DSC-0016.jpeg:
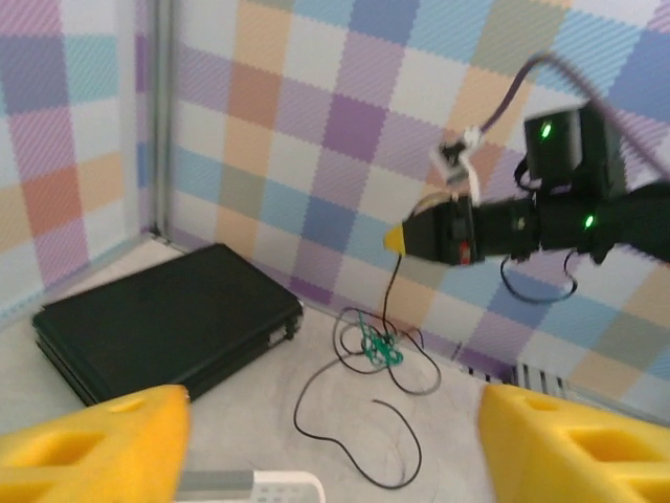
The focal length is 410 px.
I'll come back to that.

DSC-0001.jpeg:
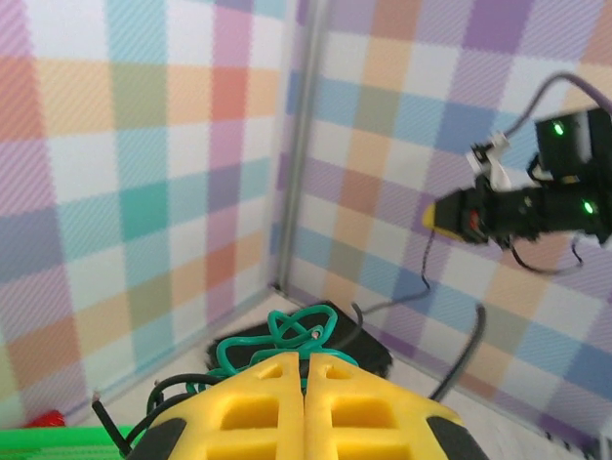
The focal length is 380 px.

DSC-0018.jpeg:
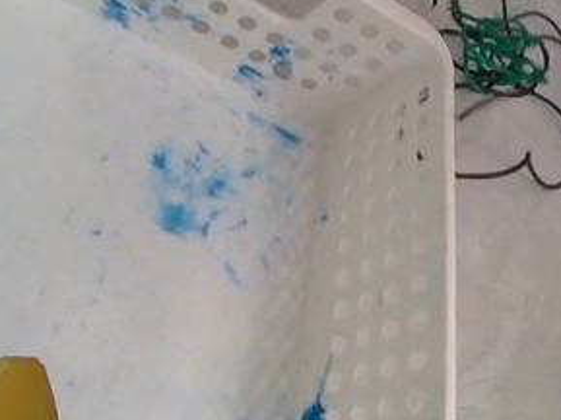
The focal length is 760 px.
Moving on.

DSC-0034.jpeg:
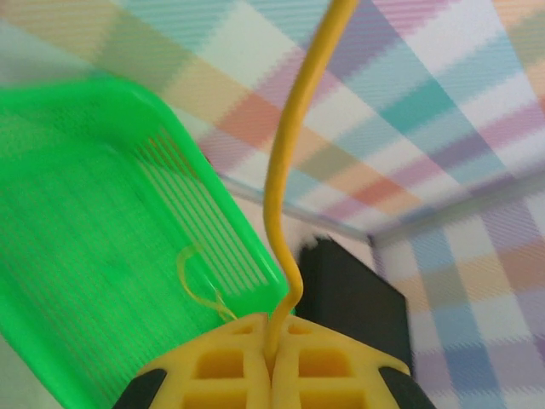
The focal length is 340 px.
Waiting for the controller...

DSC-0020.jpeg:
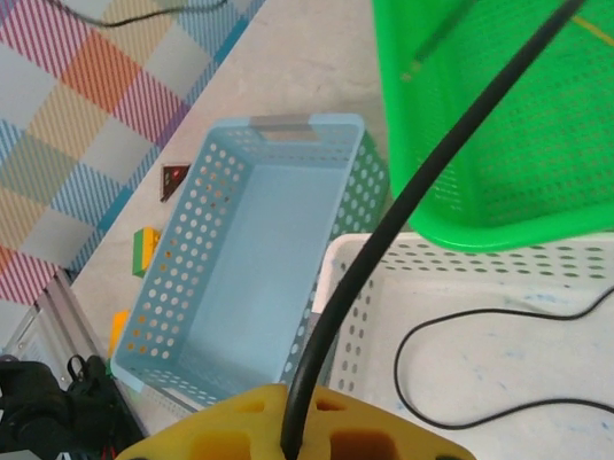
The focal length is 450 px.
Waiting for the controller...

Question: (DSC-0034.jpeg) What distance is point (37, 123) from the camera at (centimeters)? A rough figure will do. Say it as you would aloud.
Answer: thirty-four centimetres

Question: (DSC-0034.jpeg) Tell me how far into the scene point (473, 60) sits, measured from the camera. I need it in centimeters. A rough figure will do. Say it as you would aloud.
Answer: forty-three centimetres

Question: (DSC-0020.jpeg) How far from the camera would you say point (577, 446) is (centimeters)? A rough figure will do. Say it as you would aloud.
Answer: thirty centimetres

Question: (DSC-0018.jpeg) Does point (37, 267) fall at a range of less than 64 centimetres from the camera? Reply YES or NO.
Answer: YES

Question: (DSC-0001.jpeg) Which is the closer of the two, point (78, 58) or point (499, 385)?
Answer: point (78, 58)

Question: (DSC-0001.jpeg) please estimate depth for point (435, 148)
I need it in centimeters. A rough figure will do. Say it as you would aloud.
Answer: seventy-three centimetres

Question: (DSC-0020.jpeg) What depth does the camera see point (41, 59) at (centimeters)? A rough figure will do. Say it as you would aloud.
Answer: fifty-nine centimetres

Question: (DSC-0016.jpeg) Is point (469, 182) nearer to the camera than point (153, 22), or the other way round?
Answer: point (469, 182)

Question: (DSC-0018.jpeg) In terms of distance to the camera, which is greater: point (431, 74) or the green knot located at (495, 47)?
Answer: the green knot located at (495, 47)

